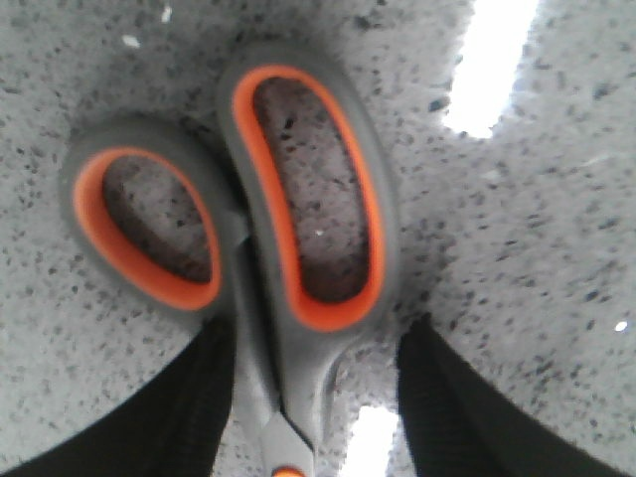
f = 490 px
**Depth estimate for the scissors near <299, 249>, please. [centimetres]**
12.4 centimetres from the camera.

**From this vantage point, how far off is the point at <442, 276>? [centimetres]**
About 12.3 centimetres from the camera.

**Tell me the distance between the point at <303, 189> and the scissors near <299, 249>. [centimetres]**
Roughly 1.6 centimetres.

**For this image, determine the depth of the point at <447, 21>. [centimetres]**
It's 10.0 centimetres away.

